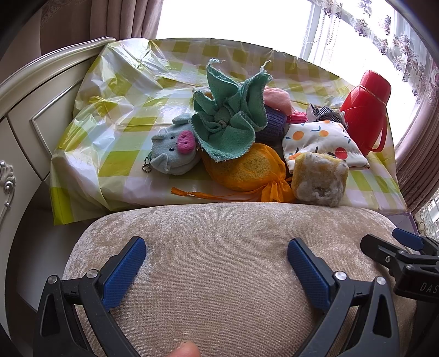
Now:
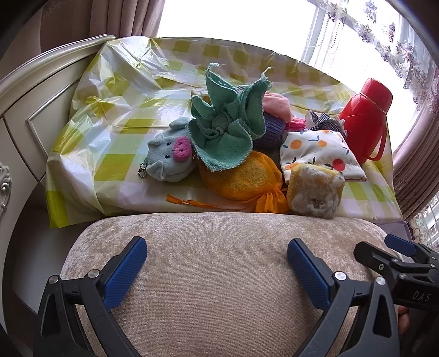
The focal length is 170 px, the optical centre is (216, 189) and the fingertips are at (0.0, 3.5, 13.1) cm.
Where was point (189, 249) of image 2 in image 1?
[195, 238]
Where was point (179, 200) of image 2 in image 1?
[184, 193]
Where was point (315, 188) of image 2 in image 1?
[319, 175]
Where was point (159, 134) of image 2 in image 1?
[163, 129]
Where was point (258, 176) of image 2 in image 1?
[262, 167]
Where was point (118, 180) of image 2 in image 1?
[123, 175]
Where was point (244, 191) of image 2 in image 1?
[249, 181]
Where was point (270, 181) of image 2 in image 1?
[274, 171]
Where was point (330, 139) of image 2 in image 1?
[331, 129]
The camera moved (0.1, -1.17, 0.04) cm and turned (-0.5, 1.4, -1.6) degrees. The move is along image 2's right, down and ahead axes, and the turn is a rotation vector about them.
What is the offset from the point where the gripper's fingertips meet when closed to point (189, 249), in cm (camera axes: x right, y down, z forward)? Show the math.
Match in image 1: (195, 238)
Lens distortion: too large to triangulate
Estimated depth ≈ 11.7 cm
Right of the camera ≈ -2.0 cm
Down from the camera ≈ 4.3 cm
From the fingertips = (right, down, depth) − fingertips = (-2.0, 4.3, 11.7) − (0.0, 3.5, 13.1) = (-2.0, 0.8, -1.4) cm
Between the fingers? yes
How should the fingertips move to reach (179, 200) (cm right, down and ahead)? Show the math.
Match in image 1: (184, 193)
Lens distortion: small
Without the rotation = (184, 193) rotated by (0.5, -1.4, 1.6) degrees = (180, 191)
Parallax in y = 191 − 200 = -9 px, too small to triangulate
Estimated depth ≈ 19.2 cm
Right of the camera = (x − centre x) × depth ÷ focal length = (179 − 216) × 19.2 ÷ 170 = -4.2 cm
Down from the camera = (y − centre y) × depth ÷ focal length = (200 − 189) × 19.2 ÷ 170 = 1.2 cm
From the fingertips = (right, down, depth) − fingertips = (-4.2, 1.2, 19.2) − (0.0, 3.5, 13.1) = (-4.2, -2.3, 6.1) cm
Between the fingers? no
